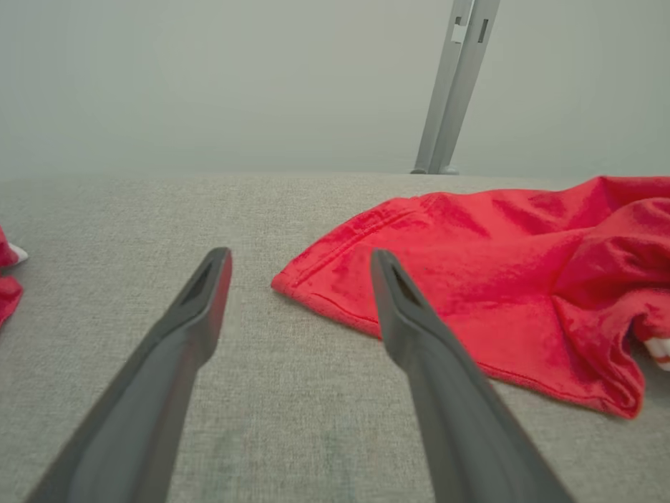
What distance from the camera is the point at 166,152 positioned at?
2.065ft

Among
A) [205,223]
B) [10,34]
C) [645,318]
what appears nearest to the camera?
[645,318]

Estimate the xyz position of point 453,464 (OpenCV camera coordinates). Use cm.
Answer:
(2.1, 3.8, 6.6)

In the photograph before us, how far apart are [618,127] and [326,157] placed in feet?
1.859

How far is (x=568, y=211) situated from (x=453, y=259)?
12.3 cm

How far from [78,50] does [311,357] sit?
2.121ft

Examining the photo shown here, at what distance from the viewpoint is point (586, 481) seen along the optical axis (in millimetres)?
162

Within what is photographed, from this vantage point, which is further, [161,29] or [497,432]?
[161,29]

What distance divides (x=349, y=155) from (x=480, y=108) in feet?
0.824

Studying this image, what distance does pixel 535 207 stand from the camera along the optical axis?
29.6 centimetres

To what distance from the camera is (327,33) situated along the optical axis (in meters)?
0.555

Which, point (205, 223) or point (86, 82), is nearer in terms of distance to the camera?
point (205, 223)

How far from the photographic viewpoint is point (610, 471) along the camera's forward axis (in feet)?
0.545

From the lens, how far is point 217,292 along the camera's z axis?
3.36 inches

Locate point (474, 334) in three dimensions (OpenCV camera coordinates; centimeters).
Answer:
(7.8, 4.7, 21.1)

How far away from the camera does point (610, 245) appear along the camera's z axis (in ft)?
0.712

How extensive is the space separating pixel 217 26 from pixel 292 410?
585 millimetres

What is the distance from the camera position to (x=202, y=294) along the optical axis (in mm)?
82

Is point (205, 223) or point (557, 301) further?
point (205, 223)

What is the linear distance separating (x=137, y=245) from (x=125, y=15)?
476 mm

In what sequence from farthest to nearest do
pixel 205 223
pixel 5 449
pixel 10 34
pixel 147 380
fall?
pixel 10 34 → pixel 205 223 → pixel 5 449 → pixel 147 380

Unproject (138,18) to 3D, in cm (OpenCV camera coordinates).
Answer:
(-30.7, -36.8, 49.6)

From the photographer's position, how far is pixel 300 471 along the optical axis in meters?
0.149
